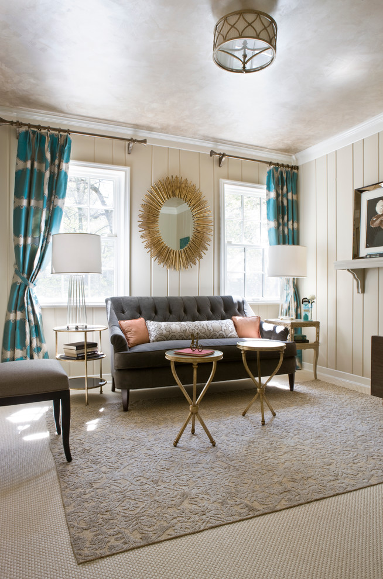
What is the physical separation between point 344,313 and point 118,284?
2.50m

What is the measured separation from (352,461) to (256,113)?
321 centimetres

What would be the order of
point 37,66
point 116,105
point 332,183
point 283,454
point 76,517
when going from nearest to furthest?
point 76,517 < point 283,454 < point 37,66 < point 116,105 < point 332,183

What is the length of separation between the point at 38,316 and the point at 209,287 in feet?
6.40

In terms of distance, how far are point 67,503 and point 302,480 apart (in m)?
1.13

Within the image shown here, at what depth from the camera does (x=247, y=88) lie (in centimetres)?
337

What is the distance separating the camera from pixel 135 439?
8.24 feet

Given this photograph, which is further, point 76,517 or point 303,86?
point 303,86

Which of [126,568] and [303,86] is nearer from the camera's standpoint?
[126,568]

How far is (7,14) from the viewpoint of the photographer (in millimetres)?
2488

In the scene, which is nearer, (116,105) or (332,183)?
(116,105)

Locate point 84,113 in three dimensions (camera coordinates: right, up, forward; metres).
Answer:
(-1.07, 1.76, 3.93)

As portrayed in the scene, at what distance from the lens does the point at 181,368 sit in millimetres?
3264

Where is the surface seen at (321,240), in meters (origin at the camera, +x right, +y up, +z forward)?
(1.55, 0.59, 4.70)

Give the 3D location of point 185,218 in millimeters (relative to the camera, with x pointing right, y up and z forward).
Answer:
(-65, 825, 4559)

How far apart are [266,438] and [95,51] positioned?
2.97 m

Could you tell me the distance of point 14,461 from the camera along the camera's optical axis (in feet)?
7.23

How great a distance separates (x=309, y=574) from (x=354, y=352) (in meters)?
3.16

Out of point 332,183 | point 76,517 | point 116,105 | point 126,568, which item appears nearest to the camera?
point 126,568

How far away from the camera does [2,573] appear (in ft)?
4.33

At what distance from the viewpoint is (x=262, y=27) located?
245cm

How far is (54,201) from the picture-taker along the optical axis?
3.84 m

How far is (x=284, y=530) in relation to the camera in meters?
1.57
